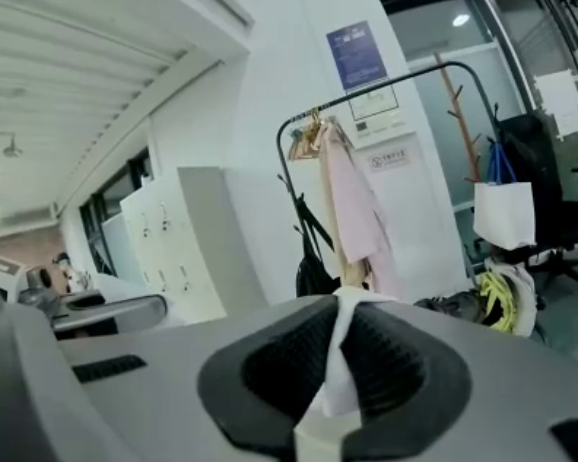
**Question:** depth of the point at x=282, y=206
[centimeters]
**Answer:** 164.0 cm.

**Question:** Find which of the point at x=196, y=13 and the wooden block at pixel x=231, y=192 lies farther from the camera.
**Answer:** Not in this picture.

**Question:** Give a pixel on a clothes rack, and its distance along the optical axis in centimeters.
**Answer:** x=419, y=73, 71.2 cm

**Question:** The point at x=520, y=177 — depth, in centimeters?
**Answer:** 58.9 cm.

